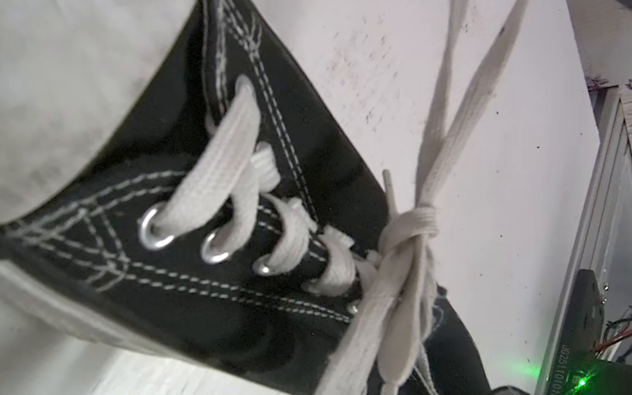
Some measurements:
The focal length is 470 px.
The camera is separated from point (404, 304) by 4.8 in.
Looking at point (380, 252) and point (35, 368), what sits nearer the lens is point (35, 368).
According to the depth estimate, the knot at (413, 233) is 4.9 in from the camera.
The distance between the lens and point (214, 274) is 4.1 in.
